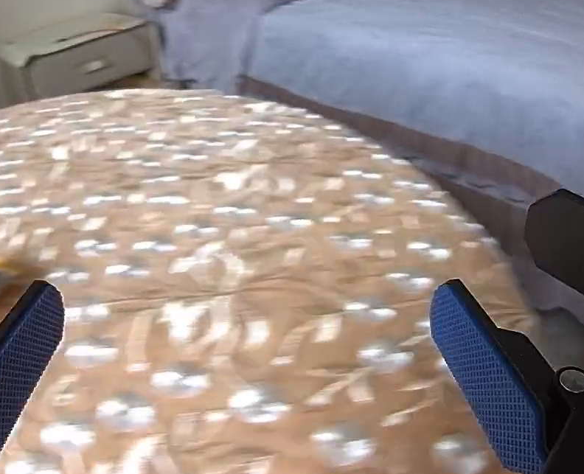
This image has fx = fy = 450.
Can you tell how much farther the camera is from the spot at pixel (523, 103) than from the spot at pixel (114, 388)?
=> It's 50.1 centimeters deeper.
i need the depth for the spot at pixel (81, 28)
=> 124.0 centimeters.
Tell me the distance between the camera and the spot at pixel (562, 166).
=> It's 70.9 centimeters away.
